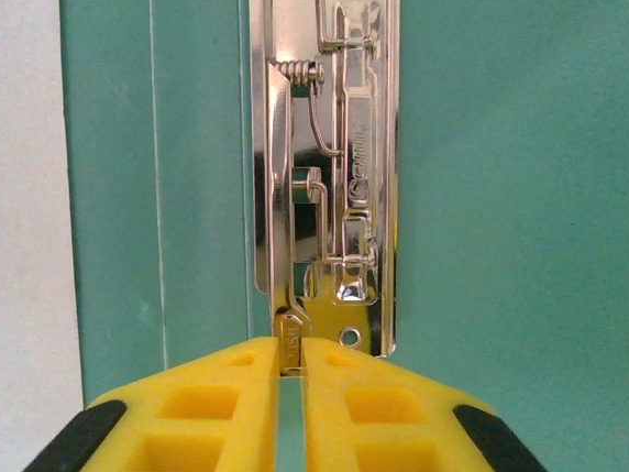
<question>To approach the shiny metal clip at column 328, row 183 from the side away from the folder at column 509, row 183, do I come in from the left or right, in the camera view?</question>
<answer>left</answer>
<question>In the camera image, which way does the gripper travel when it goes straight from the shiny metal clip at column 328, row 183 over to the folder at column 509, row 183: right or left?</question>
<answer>right</answer>
